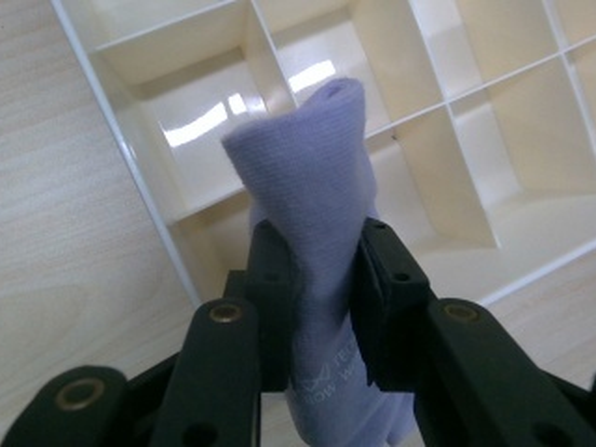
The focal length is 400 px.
Is the lilac cloth at x=313, y=196 nearer the camera than the point at x=488, y=148, or is it the reverse?
=> lilac cloth at x=313, y=196
Camera distance of the point at x=53, y=138 in mm? Just the number.
=> 171
100 mm — is the point at x=198, y=118 closer than that to the camera?
=> Nope
